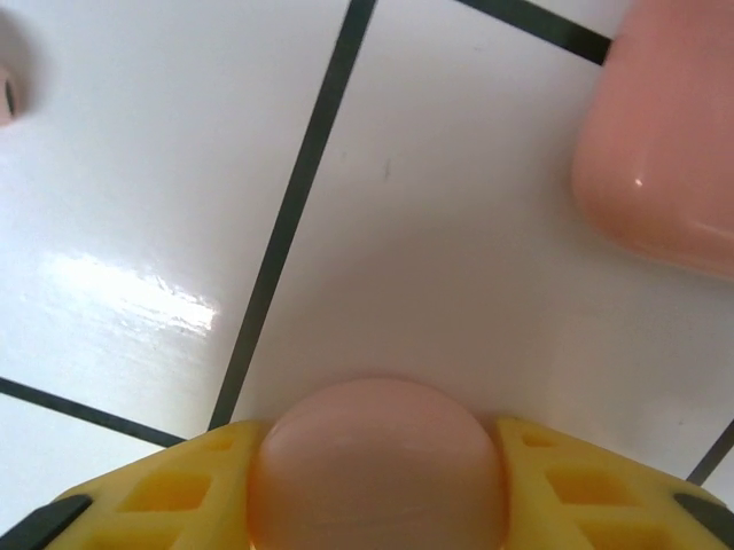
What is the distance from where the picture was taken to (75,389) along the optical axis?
94 millimetres

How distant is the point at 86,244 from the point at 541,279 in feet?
0.278

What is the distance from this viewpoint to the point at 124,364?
3.60 inches

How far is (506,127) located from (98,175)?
0.233ft

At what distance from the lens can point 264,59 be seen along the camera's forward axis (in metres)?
0.073

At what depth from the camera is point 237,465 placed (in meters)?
0.073

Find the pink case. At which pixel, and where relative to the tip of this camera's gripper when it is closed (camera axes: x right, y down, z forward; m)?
[376, 441], offset (0.000, -0.007, -0.018)

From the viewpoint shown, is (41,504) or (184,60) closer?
(184,60)

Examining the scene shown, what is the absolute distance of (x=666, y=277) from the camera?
0.083 m

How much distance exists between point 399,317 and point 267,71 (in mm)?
49

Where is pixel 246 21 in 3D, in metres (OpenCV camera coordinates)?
(-0.019, -0.041, 0.071)

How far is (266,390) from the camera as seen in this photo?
3.65 inches

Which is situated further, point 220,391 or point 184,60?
point 220,391

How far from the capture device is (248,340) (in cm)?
8.9

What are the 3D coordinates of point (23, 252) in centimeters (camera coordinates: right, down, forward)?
(-6.5, -0.5, 8.4)

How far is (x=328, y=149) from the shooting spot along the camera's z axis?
7.7 centimetres

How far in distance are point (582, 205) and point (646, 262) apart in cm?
2.1
